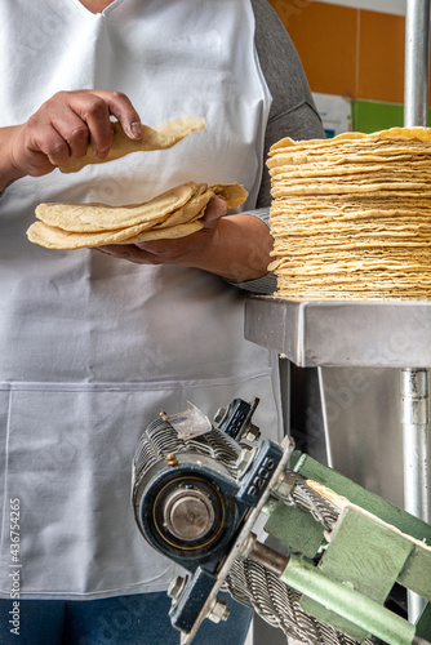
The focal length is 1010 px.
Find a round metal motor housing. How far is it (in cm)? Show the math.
Position in the image: (186, 508)
Edges: (143, 477), (229, 539)
Size in the image = sqrt((229 - 143)^2 + (539 - 477)^2) = 106 px
True size: about 7.1 cm
Depth = focal length * true size / size in the image = 1010 * 7.1 / 106 = 67.7 cm
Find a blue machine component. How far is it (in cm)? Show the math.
Position in the image: (198, 497)
Edges: (172, 621), (236, 399)
Size in the image = sqrt((236 - 172)^2 + (621 - 399)^2) = 231 px
True size: about 15.5 cm
Depth = focal length * true size / size in the image = 1010 * 15.5 / 231 = 67.8 cm
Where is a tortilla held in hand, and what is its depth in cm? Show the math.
Position in the image: (130, 218)
Edges: (27, 236), (247, 195)
Size in the image = sqrt((247 - 27)^2 + (236 - 195)^2) = 224 px
True size: about 17.9 cm
Depth = focal length * true size / size in the image = 1010 * 17.9 / 224 = 80.7 cm
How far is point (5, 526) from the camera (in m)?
0.940
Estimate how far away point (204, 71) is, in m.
1.009
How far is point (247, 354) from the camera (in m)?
1.048
